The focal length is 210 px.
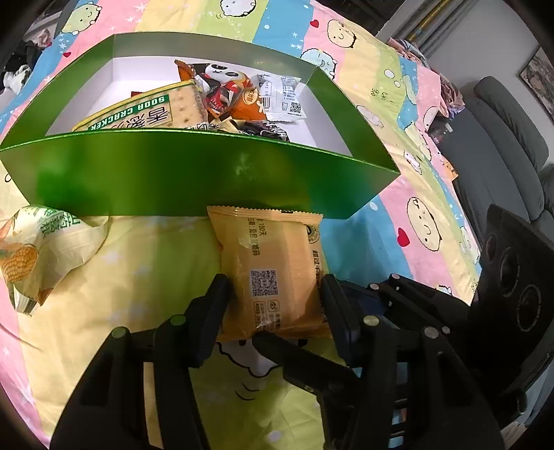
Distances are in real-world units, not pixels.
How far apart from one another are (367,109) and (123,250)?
1.752 ft

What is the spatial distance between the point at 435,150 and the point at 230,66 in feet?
2.55

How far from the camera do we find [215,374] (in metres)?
0.10

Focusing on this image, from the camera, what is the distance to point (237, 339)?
0.10 metres

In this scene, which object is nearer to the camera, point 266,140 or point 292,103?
point 266,140

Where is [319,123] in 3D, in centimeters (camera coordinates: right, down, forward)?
(4.9, -12.1, 22.6)

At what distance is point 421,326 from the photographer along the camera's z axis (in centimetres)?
9.9

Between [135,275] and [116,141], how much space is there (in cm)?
7.7

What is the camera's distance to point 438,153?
1.968 ft

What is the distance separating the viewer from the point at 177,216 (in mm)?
129

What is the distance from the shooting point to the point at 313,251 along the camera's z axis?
0.412 feet

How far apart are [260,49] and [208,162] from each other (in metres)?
0.20

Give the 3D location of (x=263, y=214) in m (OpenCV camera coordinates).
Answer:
(-0.009, -0.007, 0.127)

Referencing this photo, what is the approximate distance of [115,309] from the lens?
3.44 inches

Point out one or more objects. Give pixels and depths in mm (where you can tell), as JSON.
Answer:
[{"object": "crumpled corn snack bag", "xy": [35, 252]}, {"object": "green box", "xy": [207, 172], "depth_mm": 99}, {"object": "soda cracker pack", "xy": [145, 114], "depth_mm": 97}, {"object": "grey sofa", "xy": [501, 138]}, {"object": "orange snack packet", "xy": [273, 273], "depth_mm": 110}]

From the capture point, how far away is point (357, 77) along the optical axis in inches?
17.16

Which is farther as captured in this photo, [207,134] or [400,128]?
[400,128]
